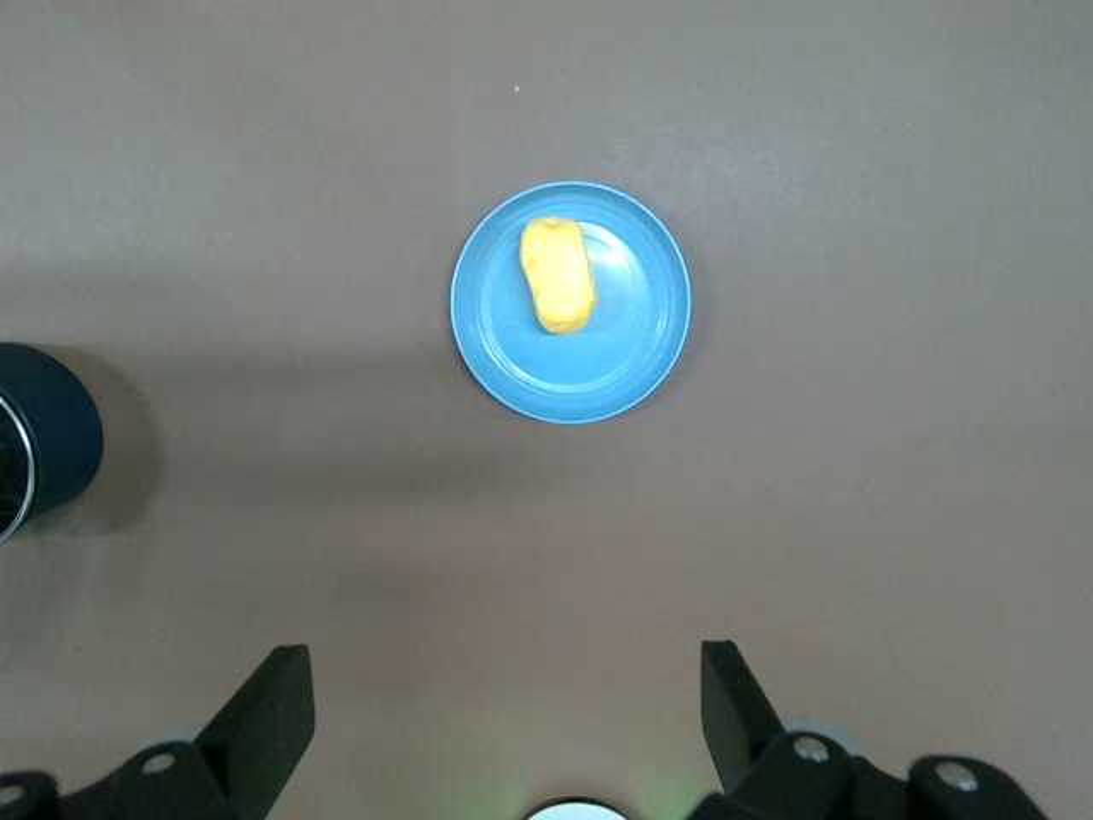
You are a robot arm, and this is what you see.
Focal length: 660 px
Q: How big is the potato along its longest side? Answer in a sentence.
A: The overall length of the potato works out to 89 mm.
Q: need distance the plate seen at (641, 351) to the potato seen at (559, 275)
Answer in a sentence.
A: The 3D distance between the plate and the potato comes to 104 mm.
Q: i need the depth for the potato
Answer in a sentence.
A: The image puts the potato at a depth of 508 mm.
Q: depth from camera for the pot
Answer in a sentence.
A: The depth of the pot is 528 mm.
